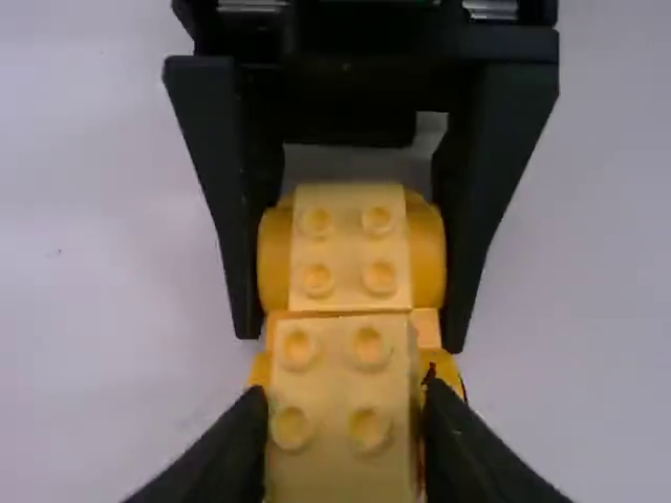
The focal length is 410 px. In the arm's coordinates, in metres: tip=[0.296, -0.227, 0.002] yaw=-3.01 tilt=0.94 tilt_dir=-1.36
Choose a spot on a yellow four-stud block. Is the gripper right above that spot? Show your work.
Yellow four-stud block: pixel (341, 402)
Spot straight below the gripper: (346, 404)
Offset right in the image ≈ 0.000 m
Offset up in the image ≈ -0.001 m
Image right, in the arm's axes = (cos(yaw), sin(yaw)) = (cos(-3.01), sin(-3.01)) = (-0.991, -0.131)
Image up, in the arm's axes = (-sin(yaw), cos(yaw)) = (0.131, -0.991)
Move = offset right * image right + offset up * image up = 0.000 * (-0.991, -0.131) + (-0.001) * (0.131, -0.991) = (0.000, 0.001) m
Goal = tip + move = (0.296, -0.227) + (0.000, 0.001) = (0.296, -0.226) m
Length of the move = sqrt(0.000^2 + 0.001^2) = 0.001 m
Lined up (within 0.02 m)? 0.001 < 0.02, so yes
